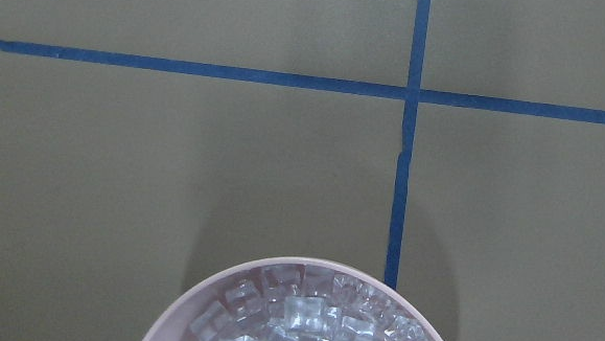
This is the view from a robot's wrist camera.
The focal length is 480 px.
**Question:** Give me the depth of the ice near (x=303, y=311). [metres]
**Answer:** roughly 0.295 m

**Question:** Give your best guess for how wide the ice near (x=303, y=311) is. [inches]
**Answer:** roughly 0.9 in

